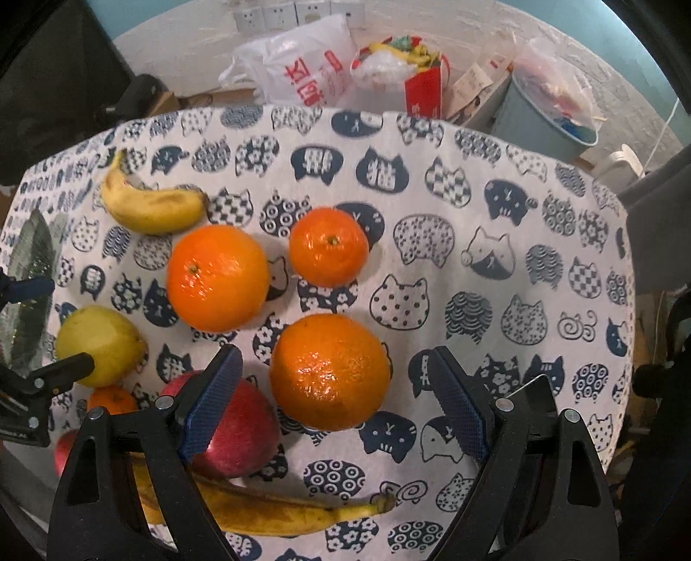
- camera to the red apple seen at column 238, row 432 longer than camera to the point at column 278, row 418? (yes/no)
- No
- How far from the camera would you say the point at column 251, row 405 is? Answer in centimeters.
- Roughly 12.9 cm
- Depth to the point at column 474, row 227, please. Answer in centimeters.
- Roughly 17.1 cm
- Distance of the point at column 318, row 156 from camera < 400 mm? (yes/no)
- Yes
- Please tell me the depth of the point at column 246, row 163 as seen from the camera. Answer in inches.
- Roughly 7.5 in
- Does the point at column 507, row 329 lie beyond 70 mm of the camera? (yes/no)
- Yes
